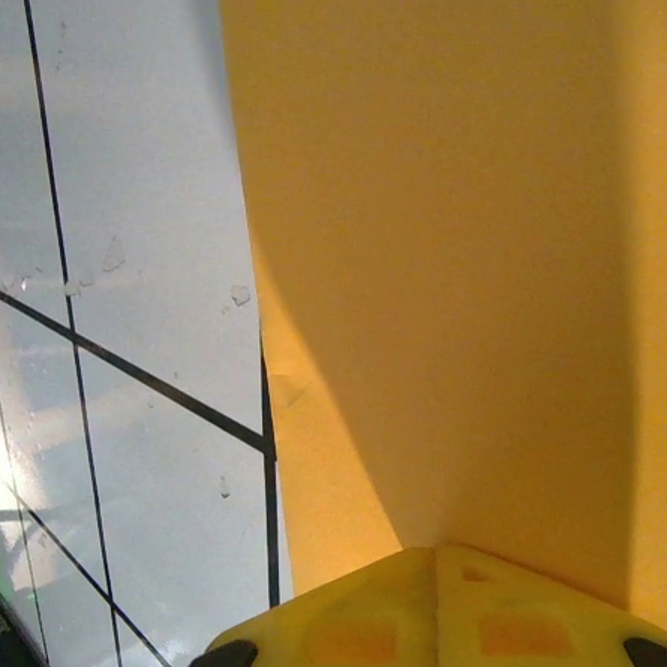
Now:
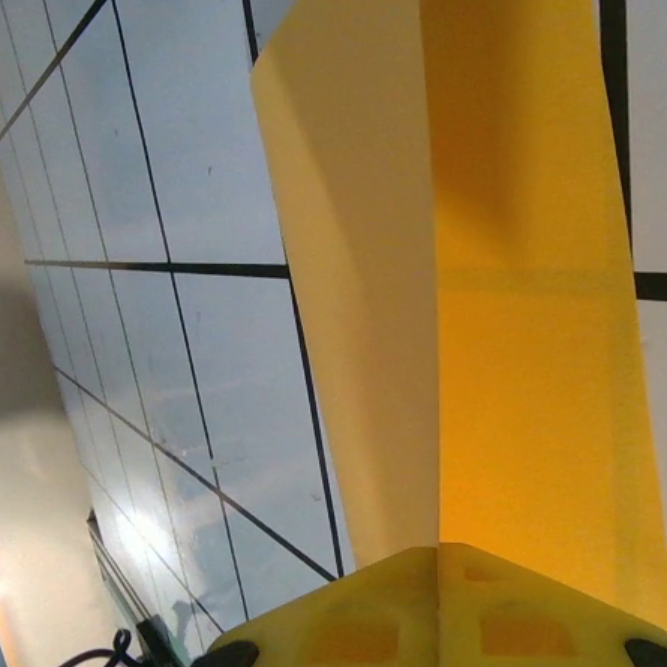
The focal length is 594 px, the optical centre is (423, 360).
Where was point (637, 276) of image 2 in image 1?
moved
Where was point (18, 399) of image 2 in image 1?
out of view
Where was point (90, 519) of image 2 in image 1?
out of view
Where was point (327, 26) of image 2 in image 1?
out of view
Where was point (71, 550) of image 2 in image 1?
out of view
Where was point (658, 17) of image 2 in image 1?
out of view
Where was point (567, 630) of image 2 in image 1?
on the gripper
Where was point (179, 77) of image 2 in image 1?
out of view
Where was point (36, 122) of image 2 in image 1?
out of view
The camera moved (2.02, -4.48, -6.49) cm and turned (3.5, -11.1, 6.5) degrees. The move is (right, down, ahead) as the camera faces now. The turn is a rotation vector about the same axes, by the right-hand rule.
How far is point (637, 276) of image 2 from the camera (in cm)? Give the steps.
Match in image 1: it moved, so can't triangulate
Estimated depth ≈ 8.4 cm
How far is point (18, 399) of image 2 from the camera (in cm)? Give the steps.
Match in image 1: out of view, so can't triangulate
Estimated depth ≈ 62.3 cm
